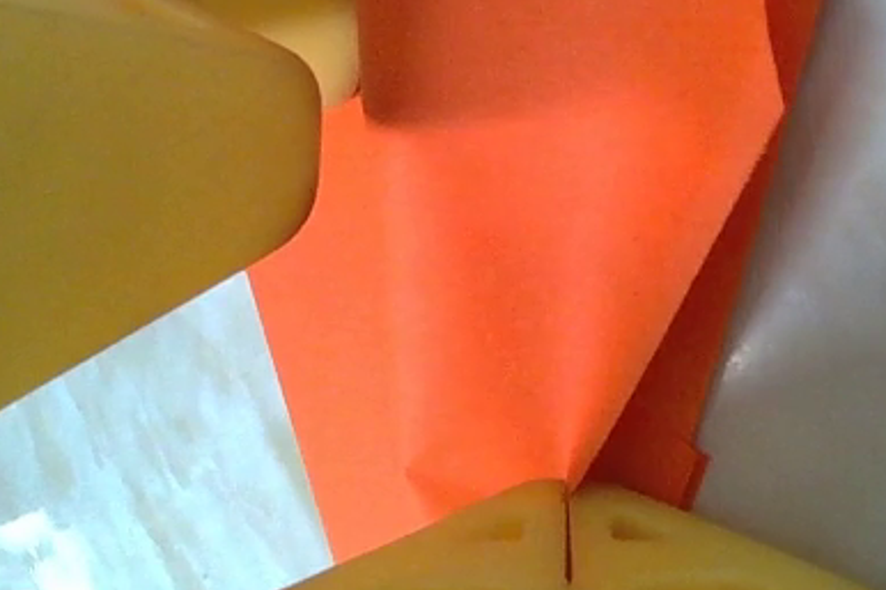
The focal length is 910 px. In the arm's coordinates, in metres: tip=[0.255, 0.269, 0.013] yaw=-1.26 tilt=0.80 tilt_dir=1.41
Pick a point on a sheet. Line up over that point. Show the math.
Sheet: pixel (535, 272)
Going straight down, the gripper lands at: (583, 519)
Error right in the image ~ -0.003 m
Error up in the image ~ 0.027 m
Image right, in the arm's axes = (cos(yaw), sin(yaw)) = (cos(-1.26), sin(-1.26)) = (0.306, -0.952)
Image up, in the arm's axes = (-sin(yaw), cos(yaw)) = (0.952, 0.306)
Move = error right * image right + error up * image up = -0.003 * (0.306, -0.952) + 0.027 * (0.952, 0.306) = (0.025, 0.011) m
Target = tip + move = (0.255, 0.269) + (0.025, 0.011) = (0.280, 0.280) m
Length of the move = sqrt(0.025**2 + 0.011**2) = 0.027 m
Lined up before moving (within 0.02 m)? 0.027 >= 0.02, so no
